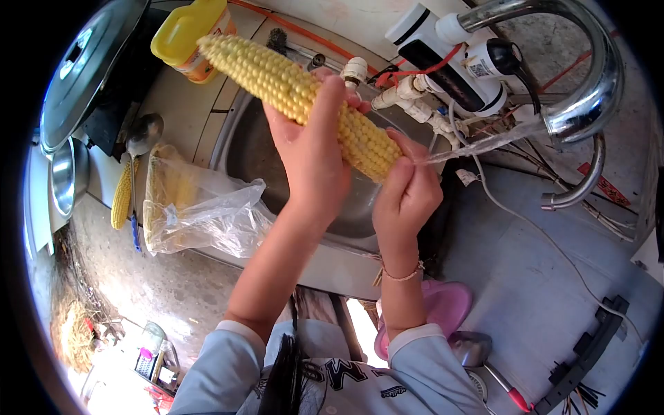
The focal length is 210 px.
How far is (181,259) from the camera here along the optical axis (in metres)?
1.085

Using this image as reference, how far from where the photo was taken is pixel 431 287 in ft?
1.826

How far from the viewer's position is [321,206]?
0.543 ft

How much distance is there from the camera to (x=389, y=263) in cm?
24.5

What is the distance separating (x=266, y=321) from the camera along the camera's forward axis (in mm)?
232

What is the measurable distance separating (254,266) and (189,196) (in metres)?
0.284

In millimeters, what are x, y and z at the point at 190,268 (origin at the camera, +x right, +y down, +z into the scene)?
(-1088, 373, 1130)

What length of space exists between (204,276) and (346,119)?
4.709ft

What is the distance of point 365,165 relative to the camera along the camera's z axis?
0.179 metres

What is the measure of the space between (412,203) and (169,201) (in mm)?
458

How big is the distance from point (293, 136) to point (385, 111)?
0.391 m

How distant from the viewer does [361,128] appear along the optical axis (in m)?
0.157

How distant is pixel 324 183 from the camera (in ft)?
0.507

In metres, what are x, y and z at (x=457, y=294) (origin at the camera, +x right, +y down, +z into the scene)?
(0.387, 0.283, 0.650)

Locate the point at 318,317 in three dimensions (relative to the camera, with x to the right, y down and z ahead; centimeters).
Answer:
(-7.4, 25.7, 48.5)

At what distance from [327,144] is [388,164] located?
65 millimetres

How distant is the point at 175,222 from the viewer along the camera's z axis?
0.320 meters
